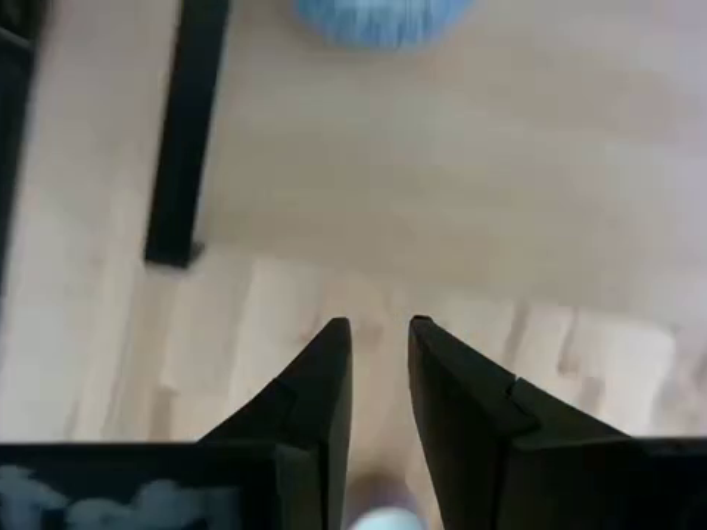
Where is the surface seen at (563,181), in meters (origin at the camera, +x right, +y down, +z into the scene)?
(0.137, -0.054, 0.316)

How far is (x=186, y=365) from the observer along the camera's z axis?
0.979 ft

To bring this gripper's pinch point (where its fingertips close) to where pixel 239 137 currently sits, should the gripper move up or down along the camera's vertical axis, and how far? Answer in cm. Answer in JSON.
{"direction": "up", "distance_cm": 9.2}

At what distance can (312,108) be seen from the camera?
28.2 centimetres

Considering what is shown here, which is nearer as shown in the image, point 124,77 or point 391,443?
point 124,77

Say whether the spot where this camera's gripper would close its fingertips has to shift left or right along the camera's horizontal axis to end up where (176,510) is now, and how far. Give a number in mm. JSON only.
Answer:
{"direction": "left", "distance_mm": 21}

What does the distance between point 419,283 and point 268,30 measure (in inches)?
6.92

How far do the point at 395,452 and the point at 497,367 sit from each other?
27.7cm

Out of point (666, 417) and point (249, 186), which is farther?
point (666, 417)

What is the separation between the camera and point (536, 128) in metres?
0.306

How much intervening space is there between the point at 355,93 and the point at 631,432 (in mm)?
316

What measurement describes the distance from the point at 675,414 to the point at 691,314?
7.8 centimetres

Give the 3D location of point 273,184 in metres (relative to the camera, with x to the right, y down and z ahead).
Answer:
(-0.048, -0.048, 0.287)

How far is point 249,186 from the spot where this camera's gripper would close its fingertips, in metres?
0.199

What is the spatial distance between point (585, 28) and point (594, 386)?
0.792 feet

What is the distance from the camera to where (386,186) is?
298 millimetres

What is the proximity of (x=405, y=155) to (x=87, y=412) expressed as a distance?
25.3cm

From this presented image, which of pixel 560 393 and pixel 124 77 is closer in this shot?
pixel 124 77

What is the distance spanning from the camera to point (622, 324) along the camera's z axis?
34.3cm

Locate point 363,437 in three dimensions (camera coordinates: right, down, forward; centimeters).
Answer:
(0.6, 11.7, 32.6)

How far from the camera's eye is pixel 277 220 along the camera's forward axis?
291 millimetres

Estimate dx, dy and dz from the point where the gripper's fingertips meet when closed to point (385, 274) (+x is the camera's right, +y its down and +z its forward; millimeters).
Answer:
(12, -12, 199)

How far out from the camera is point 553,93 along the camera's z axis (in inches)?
11.95

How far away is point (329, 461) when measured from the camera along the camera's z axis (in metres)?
0.065

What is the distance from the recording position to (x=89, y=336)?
0.285 metres
